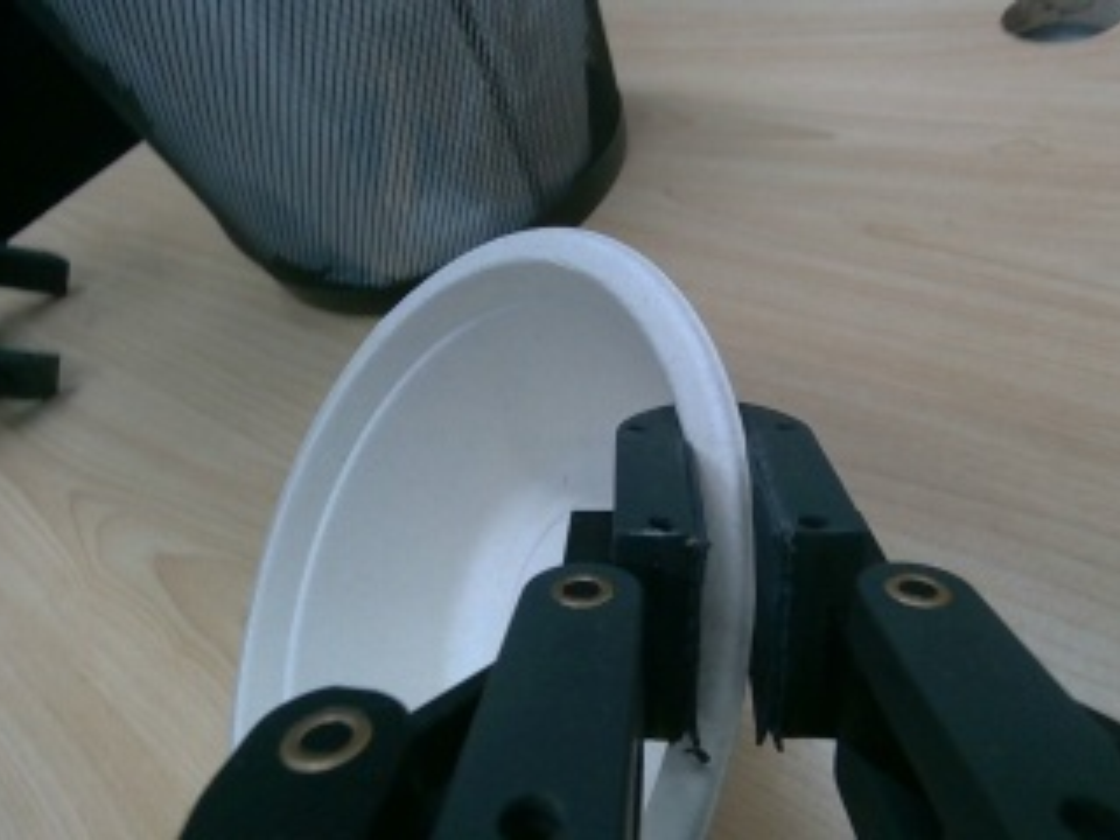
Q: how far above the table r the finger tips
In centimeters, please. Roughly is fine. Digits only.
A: 10
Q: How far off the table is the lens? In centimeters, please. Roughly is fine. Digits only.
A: 19
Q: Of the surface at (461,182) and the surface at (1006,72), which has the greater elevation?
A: surface at (461,182)
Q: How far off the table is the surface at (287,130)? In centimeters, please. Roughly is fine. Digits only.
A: 9
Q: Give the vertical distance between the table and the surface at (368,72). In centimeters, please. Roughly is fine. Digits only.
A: 10
